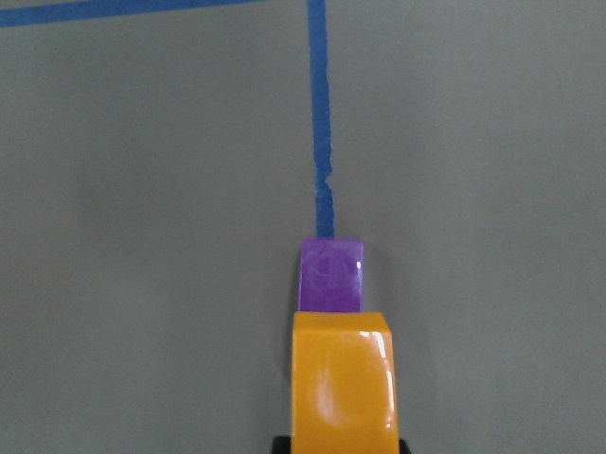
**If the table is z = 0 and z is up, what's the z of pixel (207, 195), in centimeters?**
0

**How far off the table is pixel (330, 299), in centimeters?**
3

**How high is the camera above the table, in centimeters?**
24

